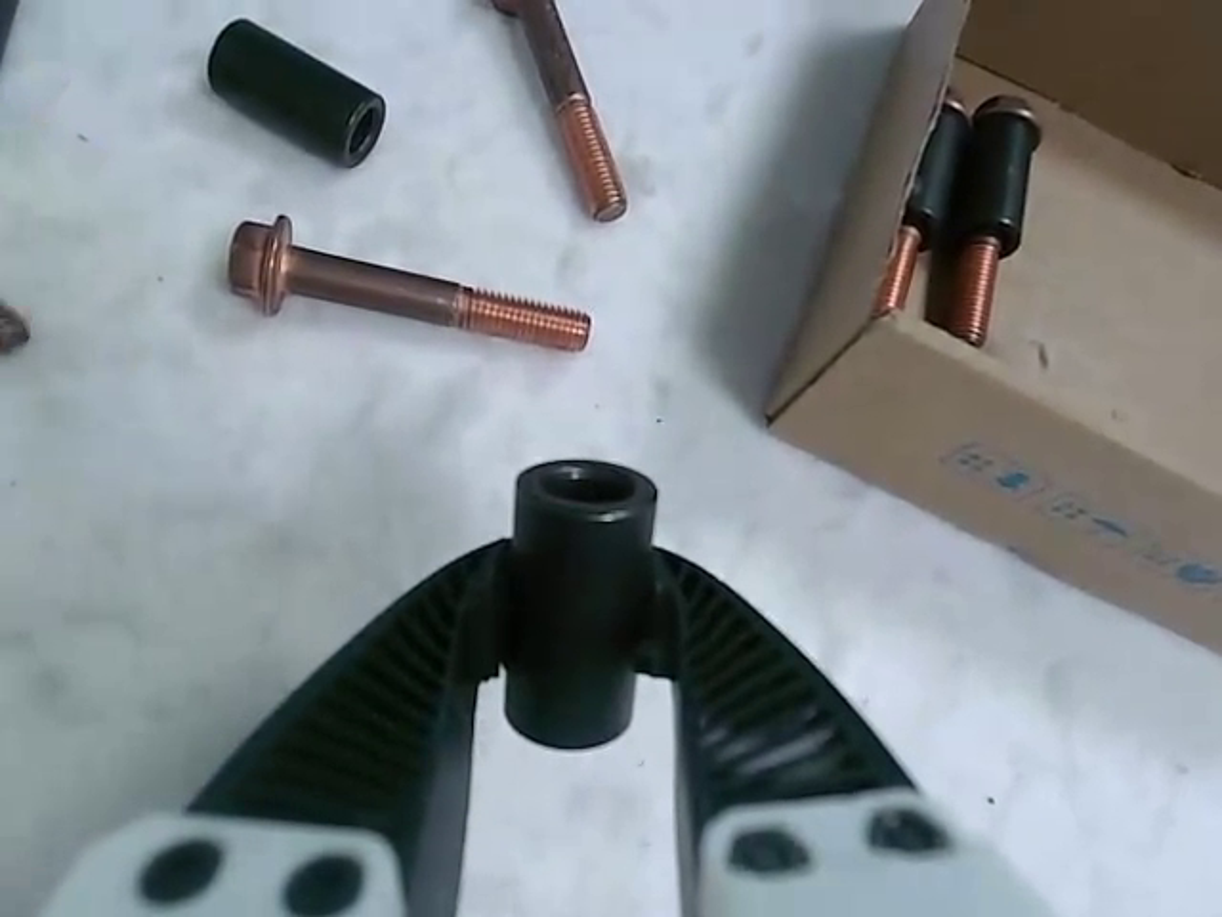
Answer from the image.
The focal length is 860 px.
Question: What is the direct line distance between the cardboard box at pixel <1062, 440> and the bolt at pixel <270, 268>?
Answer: ~15.0 cm.

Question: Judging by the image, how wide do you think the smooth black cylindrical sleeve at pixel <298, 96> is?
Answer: ~1.7 cm.

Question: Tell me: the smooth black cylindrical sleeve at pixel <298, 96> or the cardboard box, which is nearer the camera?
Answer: The cardboard box.

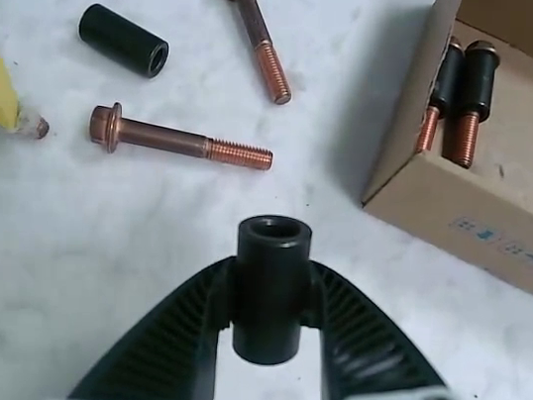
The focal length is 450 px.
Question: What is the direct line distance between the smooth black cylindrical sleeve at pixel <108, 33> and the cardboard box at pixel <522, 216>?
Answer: ~17.8 cm.

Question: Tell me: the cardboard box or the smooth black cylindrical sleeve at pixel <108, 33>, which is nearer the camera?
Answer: The cardboard box.

